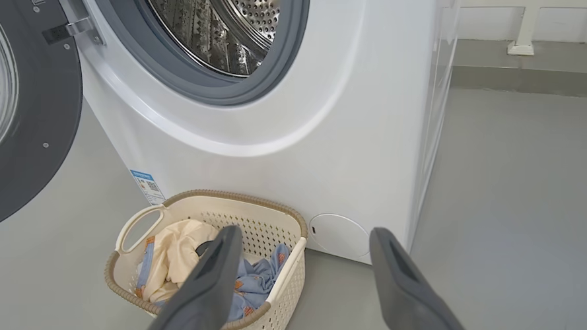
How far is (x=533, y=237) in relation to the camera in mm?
549

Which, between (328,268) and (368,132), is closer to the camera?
(368,132)

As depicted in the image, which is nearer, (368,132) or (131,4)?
(368,132)

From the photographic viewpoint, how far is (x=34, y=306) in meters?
0.588

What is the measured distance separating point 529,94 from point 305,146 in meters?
0.837

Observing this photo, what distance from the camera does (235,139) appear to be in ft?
1.669

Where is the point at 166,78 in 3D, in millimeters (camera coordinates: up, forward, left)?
(129, 496, 190)

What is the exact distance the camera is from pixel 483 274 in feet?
1.664

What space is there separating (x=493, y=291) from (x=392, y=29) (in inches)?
16.51

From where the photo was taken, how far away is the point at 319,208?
498mm

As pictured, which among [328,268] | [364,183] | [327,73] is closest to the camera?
[327,73]

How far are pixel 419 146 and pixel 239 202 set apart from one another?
0.314m

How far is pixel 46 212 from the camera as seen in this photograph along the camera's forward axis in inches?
32.09

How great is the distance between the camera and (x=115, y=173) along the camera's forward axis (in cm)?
91.0

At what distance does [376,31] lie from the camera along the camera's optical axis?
12.09 inches

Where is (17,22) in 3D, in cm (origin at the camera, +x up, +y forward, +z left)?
(18.0, 41.2, 34.8)

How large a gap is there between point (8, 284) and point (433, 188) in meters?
0.886
